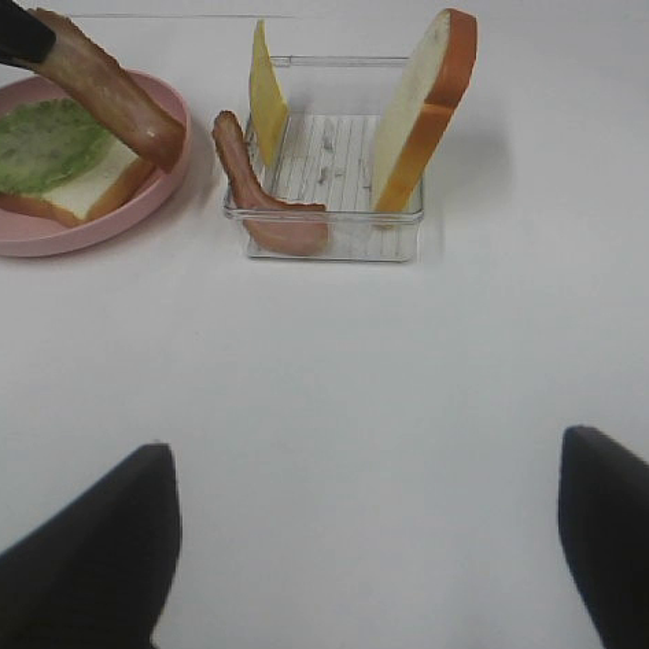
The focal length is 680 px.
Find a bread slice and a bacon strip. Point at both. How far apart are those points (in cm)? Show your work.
Bread slice: pixel (435, 76), depth ~ 41.5 cm
Bacon strip: pixel (91, 76), depth ~ 44.0 cm
Gap in the image plane ~ 21.6 cm
Depth gap = 44.0 - 41.5 = 2.5 cm
Straight-line distance = sqrt(gap in the image plane**2 + depth gap**2) = sqrt(21.6**2 + 2.5**2) = 21.7 cm
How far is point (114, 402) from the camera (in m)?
0.411
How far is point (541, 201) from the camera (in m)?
0.510
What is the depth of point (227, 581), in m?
0.343
